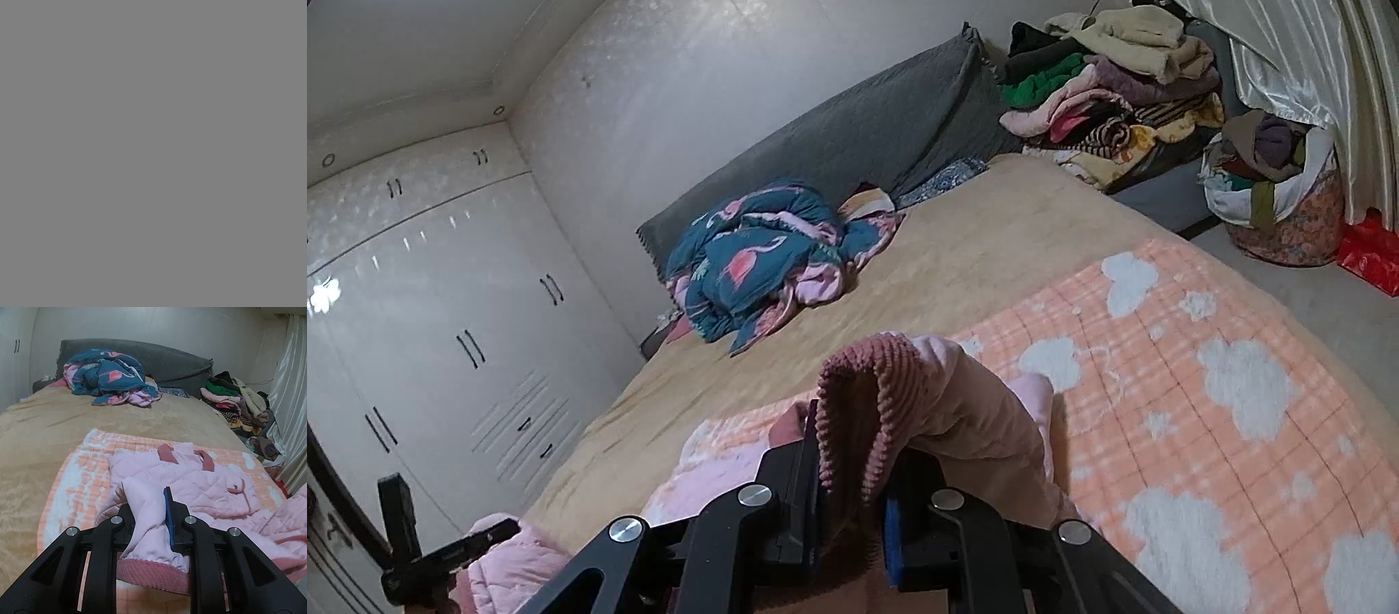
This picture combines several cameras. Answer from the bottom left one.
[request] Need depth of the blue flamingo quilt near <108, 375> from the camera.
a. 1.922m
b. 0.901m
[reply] b. 0.901m
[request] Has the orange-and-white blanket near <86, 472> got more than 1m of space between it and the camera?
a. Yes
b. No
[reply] b. No
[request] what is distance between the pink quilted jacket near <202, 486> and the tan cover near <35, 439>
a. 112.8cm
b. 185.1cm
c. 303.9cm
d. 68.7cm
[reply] d. 68.7cm
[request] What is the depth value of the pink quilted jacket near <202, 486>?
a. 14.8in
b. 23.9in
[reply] a. 14.8in
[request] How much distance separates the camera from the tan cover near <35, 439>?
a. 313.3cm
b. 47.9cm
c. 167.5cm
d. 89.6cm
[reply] b. 47.9cm
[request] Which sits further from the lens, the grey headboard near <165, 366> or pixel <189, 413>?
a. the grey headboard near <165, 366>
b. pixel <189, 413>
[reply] a. the grey headboard near <165, 366>
